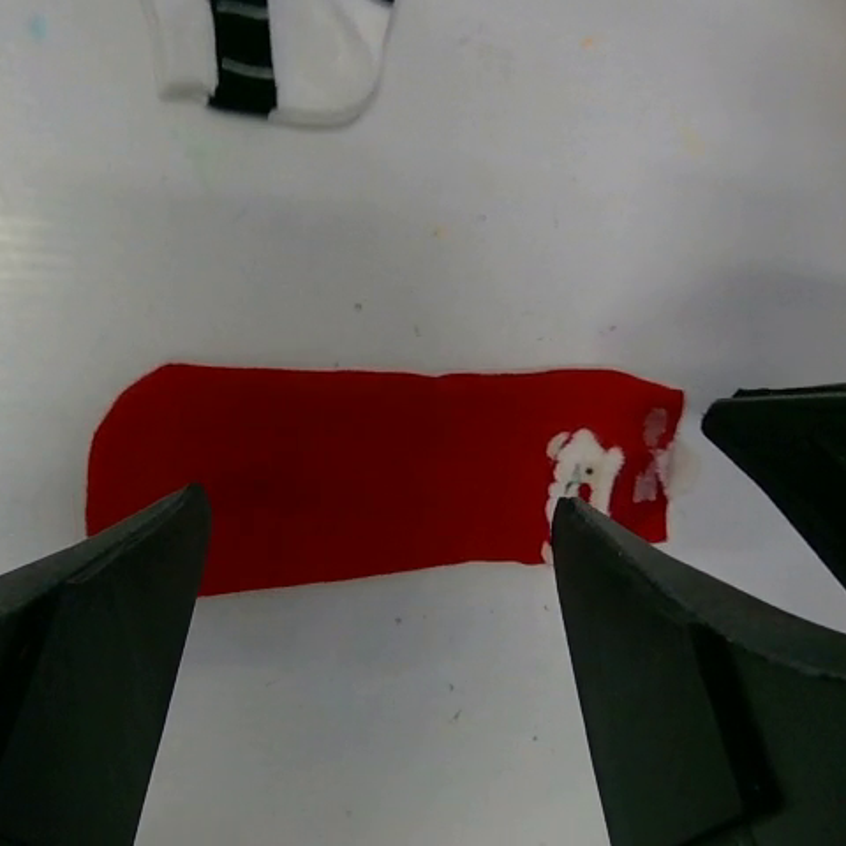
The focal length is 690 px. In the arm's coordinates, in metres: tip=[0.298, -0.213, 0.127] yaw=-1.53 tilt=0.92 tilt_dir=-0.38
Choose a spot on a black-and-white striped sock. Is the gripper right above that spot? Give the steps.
Black-and-white striped sock: at (281, 60)
Going straight down, the gripper lands at: (247, 457)
Offset right in the image ≈ 0.006 m
Offset up in the image ≈ 0.132 m
Image right, in the arm's axes = (cos(yaw), sin(yaw)) = (cos(-1.53), sin(-1.53)) = (0.041, -0.999)
Image up, in the arm's axes = (-sin(yaw), cos(yaw)) = (0.999, 0.041)
Move = offset right × image right + offset up × image up = 0.006 × (0.041, -0.999) + 0.132 × (0.999, 0.041) = (0.132, -0.001) m
Goal = tip + move = (0.298, -0.213) + (0.132, -0.001) = (0.430, -0.214) m
Distance to move = √(0.132² + (-0.001)²) = 0.132 m
Lined up (within 0.02 m)? 0.132 ≥ 0.02, so no
